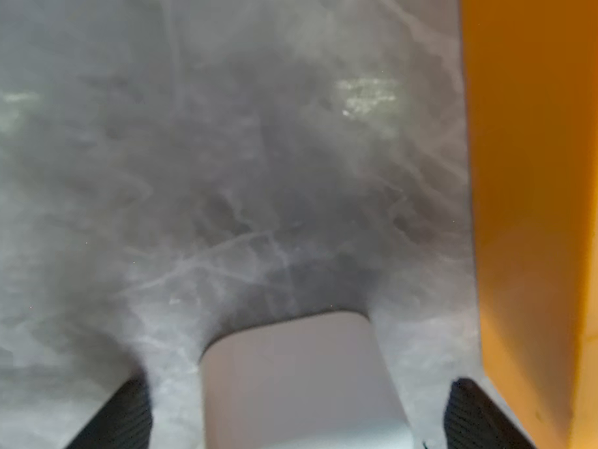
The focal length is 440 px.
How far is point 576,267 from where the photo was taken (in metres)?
0.07

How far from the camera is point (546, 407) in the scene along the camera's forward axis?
98mm

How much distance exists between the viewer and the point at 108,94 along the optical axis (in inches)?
2.63

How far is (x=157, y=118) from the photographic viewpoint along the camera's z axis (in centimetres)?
7.1

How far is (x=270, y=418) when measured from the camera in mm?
87

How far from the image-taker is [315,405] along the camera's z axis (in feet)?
0.29

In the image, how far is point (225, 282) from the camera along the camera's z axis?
0.09m

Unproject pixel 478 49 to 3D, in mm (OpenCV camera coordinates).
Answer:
(30, -28, 70)

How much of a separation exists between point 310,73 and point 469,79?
0.098 feet

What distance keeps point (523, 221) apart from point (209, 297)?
6.2 centimetres

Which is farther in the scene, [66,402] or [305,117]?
[66,402]

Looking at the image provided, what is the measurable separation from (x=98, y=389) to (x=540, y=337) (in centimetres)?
9.1

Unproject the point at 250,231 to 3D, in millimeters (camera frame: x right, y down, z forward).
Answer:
(-10, 1, 87)

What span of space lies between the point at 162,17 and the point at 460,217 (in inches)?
2.83

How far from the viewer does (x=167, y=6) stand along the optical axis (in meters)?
0.06

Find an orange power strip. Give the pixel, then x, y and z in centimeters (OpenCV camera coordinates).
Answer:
[564,110], at (3.6, -1.5, 5.7)

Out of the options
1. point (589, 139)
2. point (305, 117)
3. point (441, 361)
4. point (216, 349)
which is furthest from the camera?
point (441, 361)

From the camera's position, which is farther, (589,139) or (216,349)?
(216,349)
